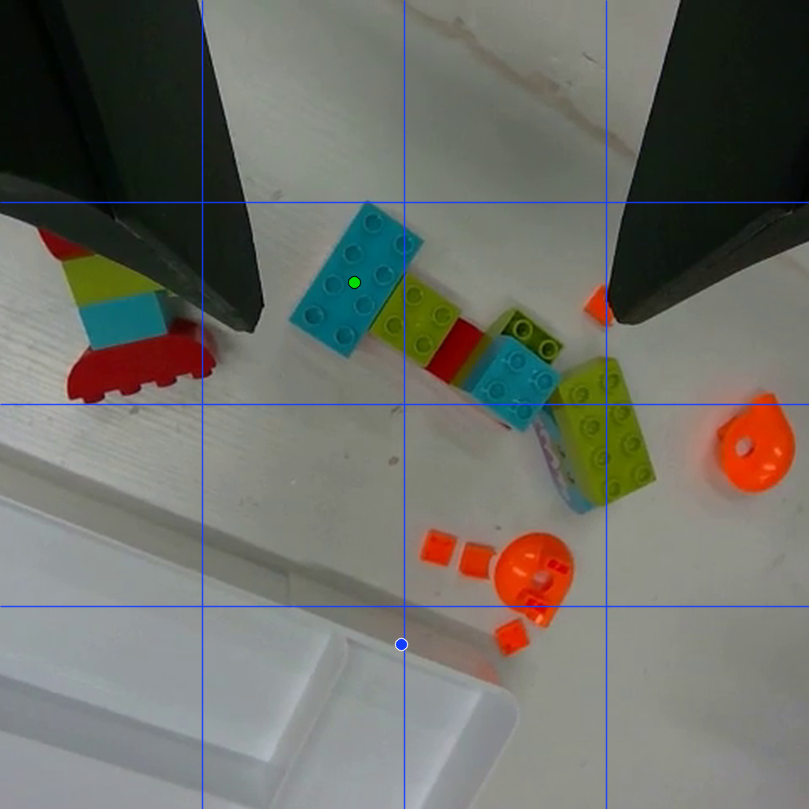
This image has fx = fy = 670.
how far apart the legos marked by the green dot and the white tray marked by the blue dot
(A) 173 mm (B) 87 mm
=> (A)
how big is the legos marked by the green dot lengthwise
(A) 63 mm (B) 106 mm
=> (A)
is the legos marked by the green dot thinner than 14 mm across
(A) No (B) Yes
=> (A)
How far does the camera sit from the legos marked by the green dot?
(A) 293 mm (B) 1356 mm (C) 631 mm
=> (A)
